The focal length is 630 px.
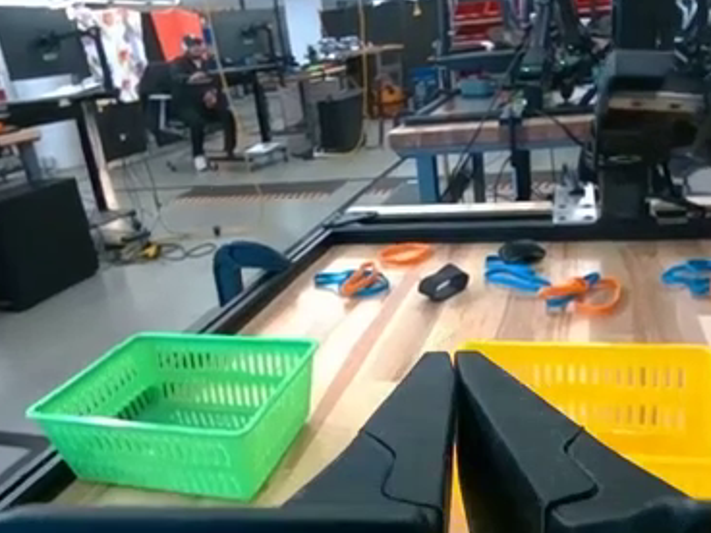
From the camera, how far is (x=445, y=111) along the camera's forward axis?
6.527ft

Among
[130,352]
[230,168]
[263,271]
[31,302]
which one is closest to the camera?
[130,352]

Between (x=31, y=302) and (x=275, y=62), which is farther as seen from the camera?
(x=275, y=62)

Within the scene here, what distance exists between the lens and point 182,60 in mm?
4430

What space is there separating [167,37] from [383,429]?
15.736ft

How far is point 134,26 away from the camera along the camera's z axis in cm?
436.5

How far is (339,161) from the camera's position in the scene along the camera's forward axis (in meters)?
5.33

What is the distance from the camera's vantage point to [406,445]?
0.07m

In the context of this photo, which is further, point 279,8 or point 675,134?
point 279,8

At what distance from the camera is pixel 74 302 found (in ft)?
11.15

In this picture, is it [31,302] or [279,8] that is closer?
[31,302]

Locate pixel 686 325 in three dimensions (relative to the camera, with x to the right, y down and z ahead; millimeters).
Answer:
(273, 48, 495)

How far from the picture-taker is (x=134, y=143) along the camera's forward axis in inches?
191.93

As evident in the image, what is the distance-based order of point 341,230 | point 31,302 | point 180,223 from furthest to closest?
point 180,223 > point 31,302 > point 341,230

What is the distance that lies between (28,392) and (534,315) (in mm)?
2414

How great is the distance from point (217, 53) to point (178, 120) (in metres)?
0.61

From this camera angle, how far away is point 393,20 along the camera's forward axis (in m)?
4.61

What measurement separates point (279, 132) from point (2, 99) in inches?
86.44

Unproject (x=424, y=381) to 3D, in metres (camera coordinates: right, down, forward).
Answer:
(0.010, 0.017, 0.090)

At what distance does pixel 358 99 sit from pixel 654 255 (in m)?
4.61

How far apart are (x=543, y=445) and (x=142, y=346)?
0.45m

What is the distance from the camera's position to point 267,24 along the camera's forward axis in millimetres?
4566

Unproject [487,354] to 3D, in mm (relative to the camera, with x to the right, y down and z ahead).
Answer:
(84, 56, 391)
